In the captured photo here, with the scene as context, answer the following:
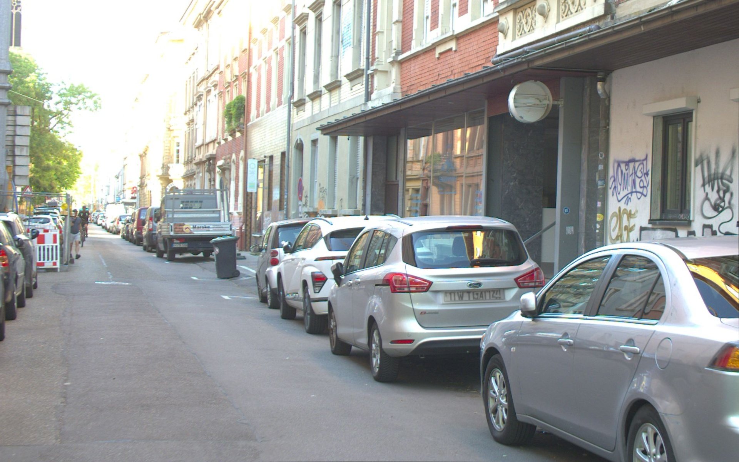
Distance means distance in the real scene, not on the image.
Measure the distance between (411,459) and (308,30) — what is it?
3560cm

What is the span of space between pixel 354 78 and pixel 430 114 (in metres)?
11.3

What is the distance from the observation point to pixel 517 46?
69.7 feet

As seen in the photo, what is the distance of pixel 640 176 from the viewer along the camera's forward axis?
1660cm

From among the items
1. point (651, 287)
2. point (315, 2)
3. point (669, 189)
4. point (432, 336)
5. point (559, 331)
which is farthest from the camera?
point (315, 2)

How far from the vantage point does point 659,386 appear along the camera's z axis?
678 centimetres

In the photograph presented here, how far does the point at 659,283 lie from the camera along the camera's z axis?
23.6 feet

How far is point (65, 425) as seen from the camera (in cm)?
959

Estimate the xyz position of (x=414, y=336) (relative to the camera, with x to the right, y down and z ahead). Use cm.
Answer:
(44, 101, 1219)

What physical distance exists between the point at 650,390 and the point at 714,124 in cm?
830

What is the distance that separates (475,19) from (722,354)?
60.8ft

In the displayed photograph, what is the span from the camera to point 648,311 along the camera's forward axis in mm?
7393

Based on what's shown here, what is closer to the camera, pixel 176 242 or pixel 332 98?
pixel 332 98

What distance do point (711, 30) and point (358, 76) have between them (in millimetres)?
21419

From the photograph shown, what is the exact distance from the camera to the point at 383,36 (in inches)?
1256

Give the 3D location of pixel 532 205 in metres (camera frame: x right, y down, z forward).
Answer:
(2.65, -0.33, 21.22)

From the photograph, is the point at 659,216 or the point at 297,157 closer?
the point at 659,216

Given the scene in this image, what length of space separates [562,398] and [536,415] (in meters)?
0.53

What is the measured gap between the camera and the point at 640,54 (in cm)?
1516

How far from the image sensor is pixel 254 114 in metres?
56.6

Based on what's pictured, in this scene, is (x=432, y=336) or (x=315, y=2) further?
(x=315, y=2)

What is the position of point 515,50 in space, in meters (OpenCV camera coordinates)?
(2.39, -2.81, 21.28)

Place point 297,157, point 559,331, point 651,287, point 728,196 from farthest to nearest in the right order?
point 297,157, point 728,196, point 559,331, point 651,287
